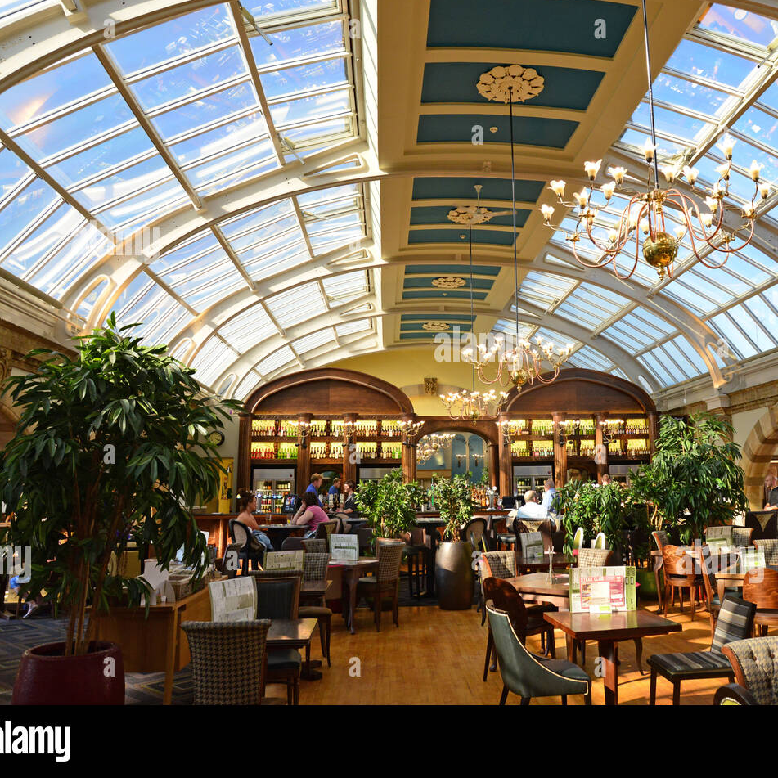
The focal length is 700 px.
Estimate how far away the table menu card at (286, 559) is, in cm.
614.8
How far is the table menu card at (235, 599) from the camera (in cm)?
445.7
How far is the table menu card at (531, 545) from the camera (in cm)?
785.2
